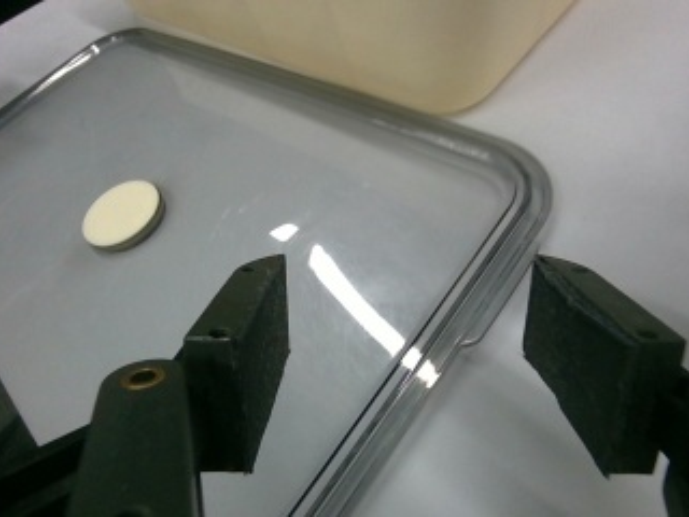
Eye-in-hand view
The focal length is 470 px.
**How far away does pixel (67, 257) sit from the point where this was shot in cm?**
20

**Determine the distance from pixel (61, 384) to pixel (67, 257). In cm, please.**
6

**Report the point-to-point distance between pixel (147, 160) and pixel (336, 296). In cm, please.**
13

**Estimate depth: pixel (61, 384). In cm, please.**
17

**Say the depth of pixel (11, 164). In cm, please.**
25

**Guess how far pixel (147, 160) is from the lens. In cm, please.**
23

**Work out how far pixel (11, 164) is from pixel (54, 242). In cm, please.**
8

